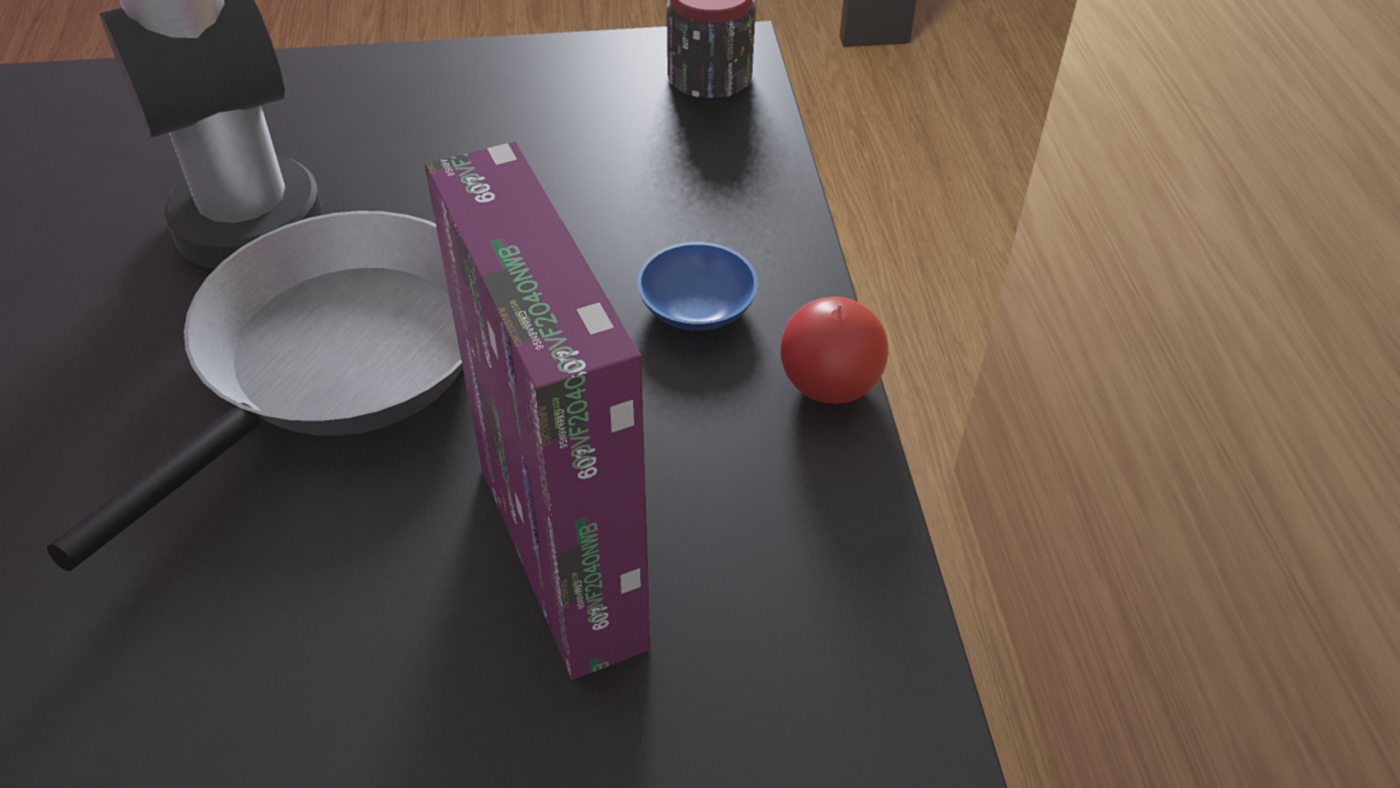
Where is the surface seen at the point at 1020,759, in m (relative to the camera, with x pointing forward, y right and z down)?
(1.687, 0.440, 0.501)

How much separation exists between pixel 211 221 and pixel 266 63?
0.548ft

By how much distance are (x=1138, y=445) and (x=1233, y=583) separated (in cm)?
21.7

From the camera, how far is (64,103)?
4.059ft

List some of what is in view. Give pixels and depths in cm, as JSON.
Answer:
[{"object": "bowl", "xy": [697, 285], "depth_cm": 106.2}, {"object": "box", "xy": [549, 402], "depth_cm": 61.1}]

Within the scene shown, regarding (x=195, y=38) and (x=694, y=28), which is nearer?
(x=195, y=38)

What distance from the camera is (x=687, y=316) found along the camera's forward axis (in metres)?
1.04

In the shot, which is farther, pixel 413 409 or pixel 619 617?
pixel 413 409

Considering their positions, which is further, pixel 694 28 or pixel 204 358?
pixel 694 28

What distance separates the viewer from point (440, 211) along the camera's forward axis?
0.72 meters

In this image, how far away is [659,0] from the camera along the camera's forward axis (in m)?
3.02

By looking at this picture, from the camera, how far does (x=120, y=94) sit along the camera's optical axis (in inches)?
49.17

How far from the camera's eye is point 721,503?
0.91 metres

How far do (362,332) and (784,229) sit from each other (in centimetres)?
38.3

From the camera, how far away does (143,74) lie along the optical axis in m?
0.93

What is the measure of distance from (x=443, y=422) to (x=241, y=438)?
14.8 cm

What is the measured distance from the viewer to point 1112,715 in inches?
57.92

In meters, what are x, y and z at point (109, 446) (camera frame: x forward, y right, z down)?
(0.938, -0.450, 0.040)
